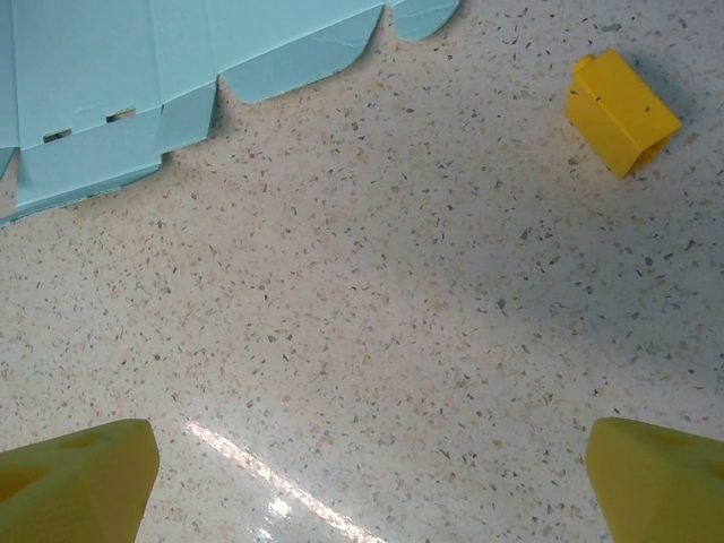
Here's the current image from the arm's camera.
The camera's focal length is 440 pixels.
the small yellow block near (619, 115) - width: 1.2 inches
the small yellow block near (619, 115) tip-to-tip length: 1.8 inches
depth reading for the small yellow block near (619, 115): 6.1 inches
